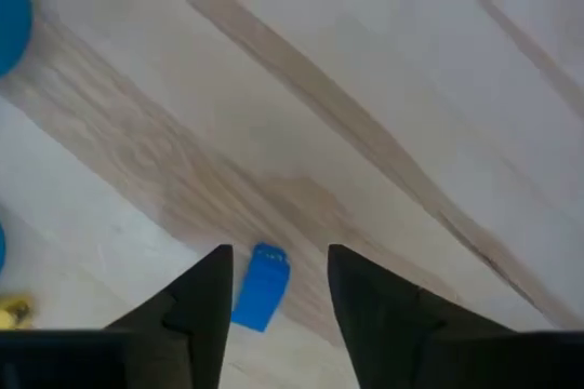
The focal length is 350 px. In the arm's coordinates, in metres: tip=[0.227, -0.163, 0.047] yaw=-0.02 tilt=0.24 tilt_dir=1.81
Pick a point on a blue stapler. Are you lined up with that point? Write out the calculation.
Blue stapler: pixel (260, 285)
Going straight down, the gripper lands at: (280, 223)
Error right in the image ≈ -0.009 m
Error up in the image ≈ -0.025 m
Image right, in the arm's axes = (cos(yaw), sin(yaw)) = (cos(-0.02), sin(-0.02)) = (1.000, -0.020)
Image up, in the arm's axes = (-sin(yaw), cos(yaw)) = (0.020, 1.000)
Move = error right × image right + error up × image up = -0.009 × (1.000, -0.020) + (-0.025) × (0.020, 1.000) = (-0.009, -0.025) m
New position = tip + move = (0.227, -0.163) + (-0.009, -0.025) = (0.218, -0.188) m
Length of the move = √((-0.009)² + (-0.025)²) = 0.027 m
Lined up (within 0.02 m)? 0.027 ≥ 0.02, so no
